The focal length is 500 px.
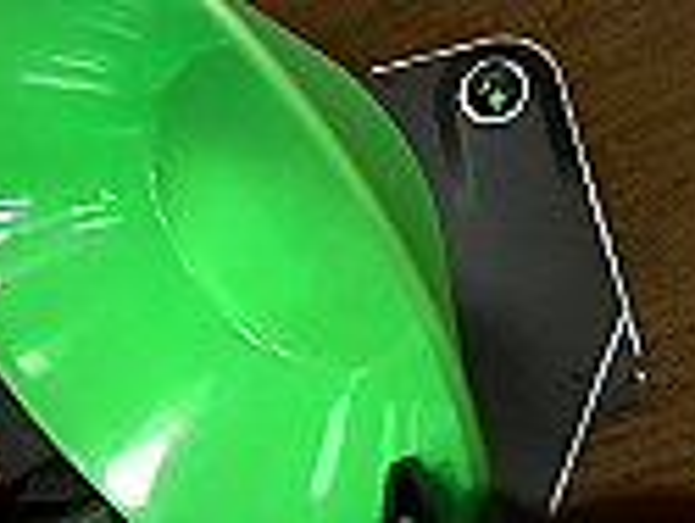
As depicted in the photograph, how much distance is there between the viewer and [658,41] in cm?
48.2

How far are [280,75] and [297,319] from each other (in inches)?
4.44

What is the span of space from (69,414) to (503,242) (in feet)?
1.120

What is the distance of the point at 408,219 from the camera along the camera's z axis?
0.102m

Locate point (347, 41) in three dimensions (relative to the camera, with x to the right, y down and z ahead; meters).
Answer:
(0.000, -0.222, 0.508)

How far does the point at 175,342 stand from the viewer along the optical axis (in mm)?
194

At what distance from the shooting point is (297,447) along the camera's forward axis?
0.586 ft

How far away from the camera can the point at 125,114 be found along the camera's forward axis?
0.176 m

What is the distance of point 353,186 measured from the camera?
87mm

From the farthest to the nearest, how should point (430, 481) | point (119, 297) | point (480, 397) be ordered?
point (480, 397)
point (119, 297)
point (430, 481)

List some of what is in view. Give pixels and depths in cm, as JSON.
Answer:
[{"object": "green bowl", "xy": [191, 264], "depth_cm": 19.7}]

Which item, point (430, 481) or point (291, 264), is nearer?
point (430, 481)

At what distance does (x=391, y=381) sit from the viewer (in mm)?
165

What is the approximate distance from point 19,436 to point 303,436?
0.496 m

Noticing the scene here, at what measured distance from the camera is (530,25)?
46.8cm

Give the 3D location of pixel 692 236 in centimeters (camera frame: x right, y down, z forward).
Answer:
(32.3, -2.3, 46.9)

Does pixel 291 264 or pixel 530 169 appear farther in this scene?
pixel 530 169

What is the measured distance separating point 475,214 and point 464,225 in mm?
14
